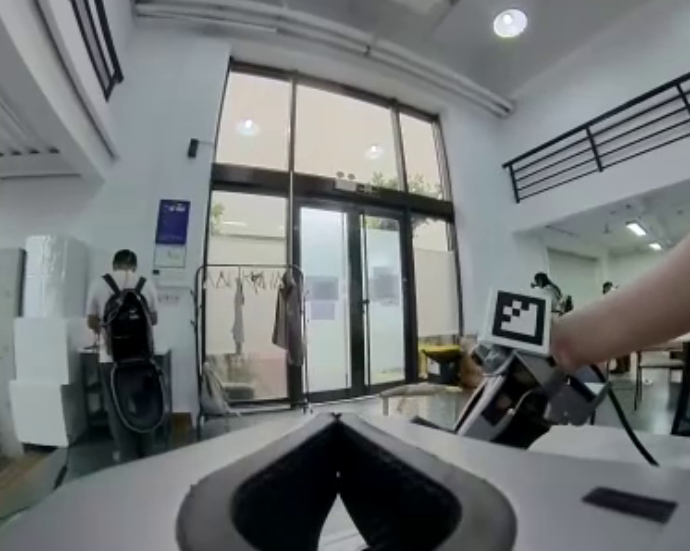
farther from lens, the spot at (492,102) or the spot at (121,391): The spot at (492,102)
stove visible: False
